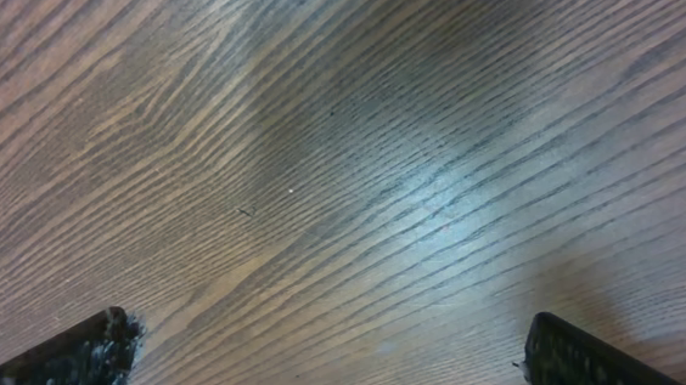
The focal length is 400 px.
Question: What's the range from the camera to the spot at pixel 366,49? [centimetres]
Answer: 14.8 cm

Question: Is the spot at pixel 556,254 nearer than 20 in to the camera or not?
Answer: yes

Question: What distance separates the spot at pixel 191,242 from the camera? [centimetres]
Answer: 20.8 cm

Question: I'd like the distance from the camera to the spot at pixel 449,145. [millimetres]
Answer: 166 mm

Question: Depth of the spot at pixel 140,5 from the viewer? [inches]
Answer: 5.7 in

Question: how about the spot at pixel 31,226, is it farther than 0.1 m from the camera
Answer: yes

